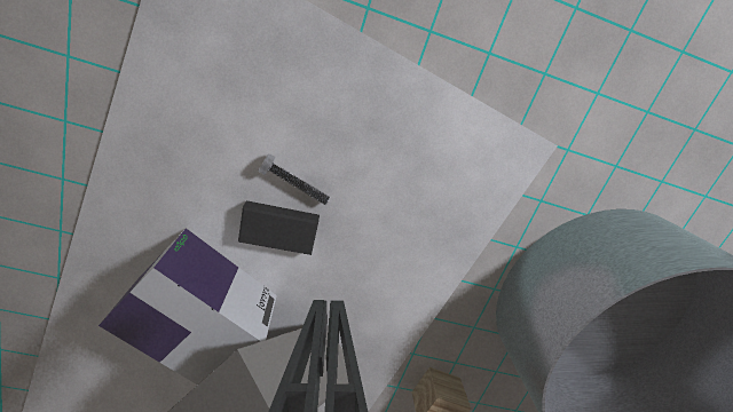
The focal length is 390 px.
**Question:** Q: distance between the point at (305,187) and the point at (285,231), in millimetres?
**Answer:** 28

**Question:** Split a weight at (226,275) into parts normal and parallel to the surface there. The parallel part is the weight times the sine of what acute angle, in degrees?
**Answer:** 90

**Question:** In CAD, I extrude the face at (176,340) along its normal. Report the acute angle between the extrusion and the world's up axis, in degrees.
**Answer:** 0

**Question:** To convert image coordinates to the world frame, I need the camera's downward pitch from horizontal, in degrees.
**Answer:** 67

